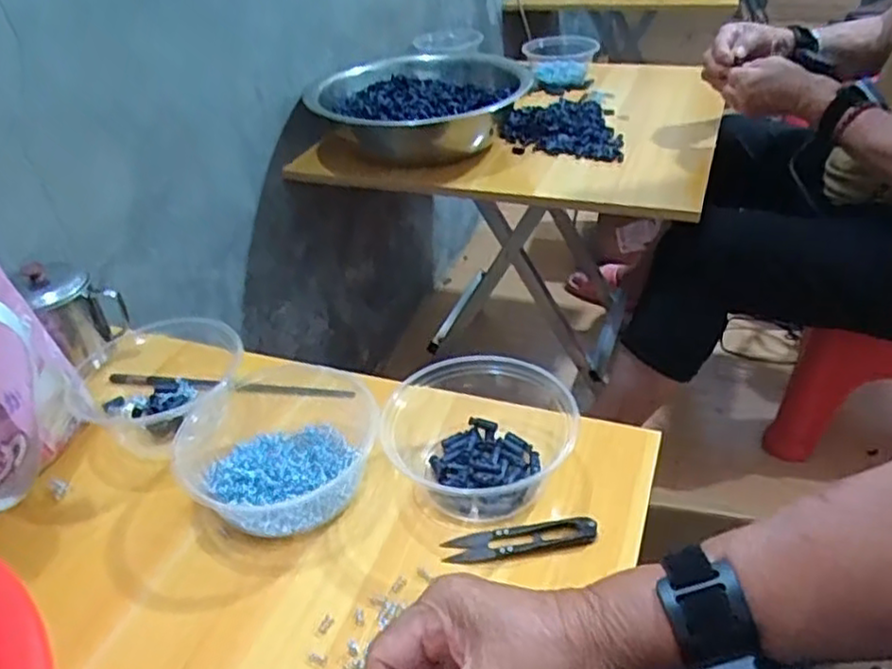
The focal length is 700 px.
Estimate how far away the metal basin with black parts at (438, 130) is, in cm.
102.7
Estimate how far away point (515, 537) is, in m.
0.46
